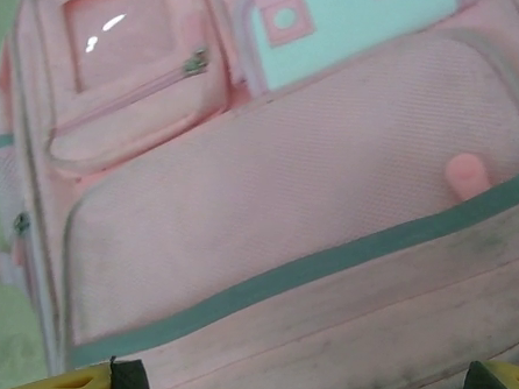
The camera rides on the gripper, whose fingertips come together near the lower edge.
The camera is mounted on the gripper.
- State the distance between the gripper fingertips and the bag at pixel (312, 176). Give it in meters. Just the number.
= 0.116
